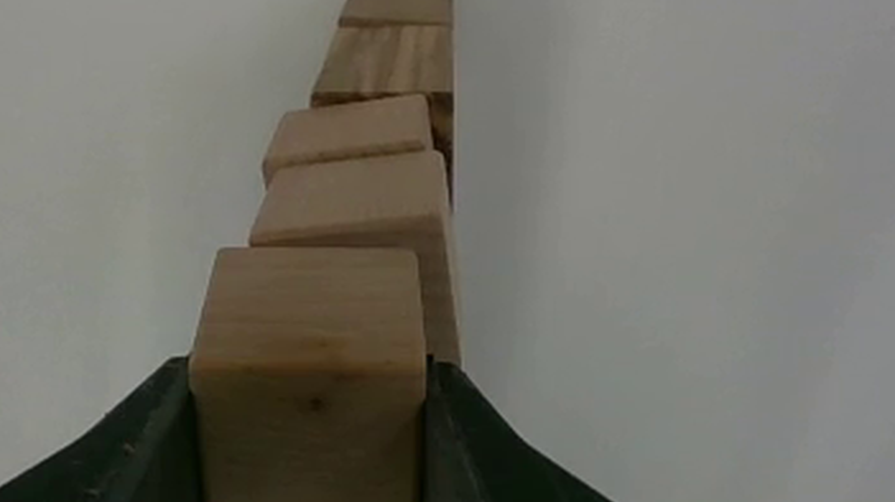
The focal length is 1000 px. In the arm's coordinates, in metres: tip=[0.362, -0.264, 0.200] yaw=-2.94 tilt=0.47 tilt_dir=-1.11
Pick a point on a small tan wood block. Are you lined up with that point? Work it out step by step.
Small tan wood block: pixel (391, 126)
Where the gripper would land: (313, 379)
Gap right in the image ≈ 0.006 m
Gap up in the image ≈ 0.023 m
Image right, in the arm's axes = (cos(yaw), sin(yaw)) = (cos(-2.94), sin(-2.94)) = (-0.980, -0.200)
Image up, in the arm's axes = (-sin(yaw), cos(yaw)) = (0.200, -0.980)
Move = gap right × image right + gap up × image up = 0.006 × (-0.980, -0.200) + 0.023 × (0.200, -0.980) = (-0.001, -0.024) m
New position = tip + move = (0.362, -0.264) + (-0.001, -0.024) = (0.361, -0.288) m
Distance to move = √((-0.001)² + (-0.024)²) = 0.024 m
Lined up (within 0.02 m)? 0.024 ≥ 0.02, so no
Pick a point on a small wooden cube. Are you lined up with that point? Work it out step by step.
Small wooden cube: pixel (386, 62)
Where the gripper would land: (313, 379)
Gap right in the image ≈ 0.001 m
Gap up in the image ≈ 0.026 m
Image right, in the arm's axes = (cos(yaw), sin(yaw)) = (cos(-2.94), sin(-2.94)) = (-0.980, -0.200)
Image up, in the arm's axes = (-sin(yaw), cos(yaw)) = (0.200, -0.980)
Move = gap right × image right + gap up × image up = 0.001 × (-0.980, -0.200) + 0.026 × (0.200, -0.980) = (0.004, -0.026) m
New position = tip + move = (0.362, -0.264) + (0.004, -0.026) = (0.366, -0.290) m
Distance to move = √(0.004² + (-0.026)²) = 0.026 m
Lined up (within 0.02 m)? 0.026 ≥ 0.02, so no
